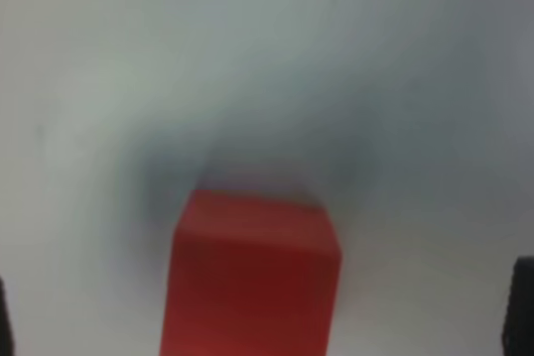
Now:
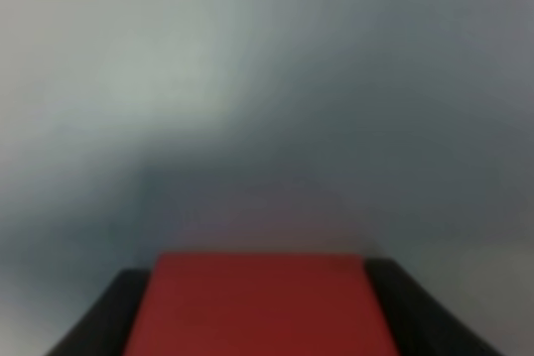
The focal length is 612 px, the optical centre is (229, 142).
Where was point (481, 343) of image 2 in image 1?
on the gripper
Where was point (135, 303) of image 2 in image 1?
on the gripper
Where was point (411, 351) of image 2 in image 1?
on the gripper
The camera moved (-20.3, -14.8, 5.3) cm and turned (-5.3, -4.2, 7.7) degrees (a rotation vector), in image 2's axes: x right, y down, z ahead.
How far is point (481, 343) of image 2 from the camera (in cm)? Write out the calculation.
Match in image 1: it moves with the camera, so can't triangulate
Depth ≈ 8.7 cm
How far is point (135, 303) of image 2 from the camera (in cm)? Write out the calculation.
Match in image 1: it moves with the camera, so can't triangulate
Depth ≈ 10.3 cm
